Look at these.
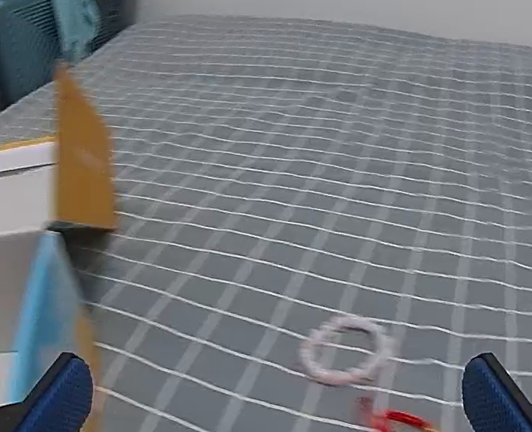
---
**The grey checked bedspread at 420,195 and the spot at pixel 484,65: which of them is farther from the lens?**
The spot at pixel 484,65

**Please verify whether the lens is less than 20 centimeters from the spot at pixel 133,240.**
No

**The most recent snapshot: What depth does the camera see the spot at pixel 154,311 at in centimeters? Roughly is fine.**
39 centimeters

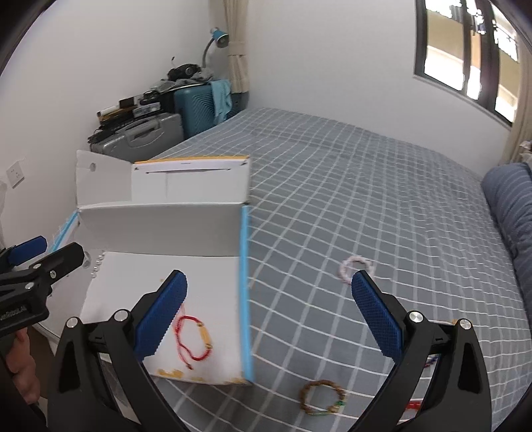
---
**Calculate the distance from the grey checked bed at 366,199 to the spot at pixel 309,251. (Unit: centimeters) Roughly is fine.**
29 centimeters

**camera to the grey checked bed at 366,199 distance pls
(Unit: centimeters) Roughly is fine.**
56 centimeters

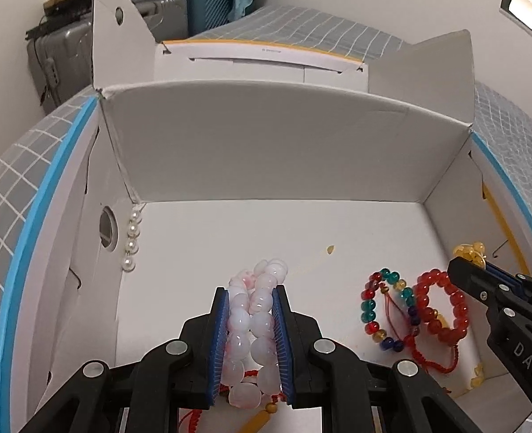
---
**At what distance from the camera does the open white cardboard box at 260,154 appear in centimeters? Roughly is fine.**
22 centimeters

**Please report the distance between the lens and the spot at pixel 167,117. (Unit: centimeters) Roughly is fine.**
18 centimeters

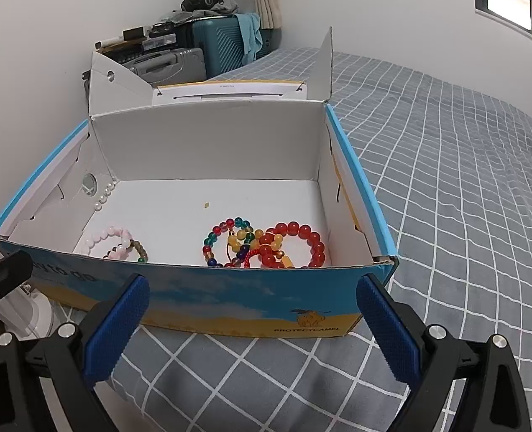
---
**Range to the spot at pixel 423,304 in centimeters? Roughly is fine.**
22 centimeters

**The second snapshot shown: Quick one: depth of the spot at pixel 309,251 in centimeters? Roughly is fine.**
39 centimeters

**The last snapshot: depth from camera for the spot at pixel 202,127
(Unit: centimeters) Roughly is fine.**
31 centimeters

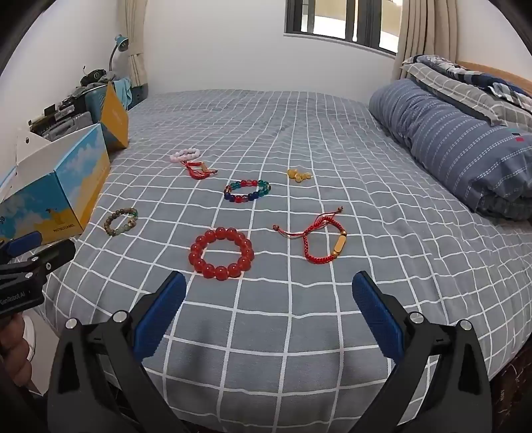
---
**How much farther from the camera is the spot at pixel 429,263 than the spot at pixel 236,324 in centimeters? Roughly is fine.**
6 centimeters

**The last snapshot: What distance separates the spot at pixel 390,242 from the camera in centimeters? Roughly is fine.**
25 centimeters

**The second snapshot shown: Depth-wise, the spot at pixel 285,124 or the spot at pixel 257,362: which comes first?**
The spot at pixel 257,362

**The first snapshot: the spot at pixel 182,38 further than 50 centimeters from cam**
Yes

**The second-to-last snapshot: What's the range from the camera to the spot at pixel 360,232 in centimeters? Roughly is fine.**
18 centimeters

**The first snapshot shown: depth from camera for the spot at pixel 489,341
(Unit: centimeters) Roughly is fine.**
35 centimeters

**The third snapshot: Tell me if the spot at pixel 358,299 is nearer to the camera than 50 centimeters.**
Yes

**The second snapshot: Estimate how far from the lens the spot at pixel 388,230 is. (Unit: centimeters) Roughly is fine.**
45 centimeters

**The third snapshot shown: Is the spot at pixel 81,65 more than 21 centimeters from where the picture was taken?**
Yes

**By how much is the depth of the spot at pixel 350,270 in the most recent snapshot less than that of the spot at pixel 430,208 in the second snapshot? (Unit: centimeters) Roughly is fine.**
33 centimeters

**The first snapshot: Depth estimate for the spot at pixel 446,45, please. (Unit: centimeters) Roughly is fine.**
95 centimeters

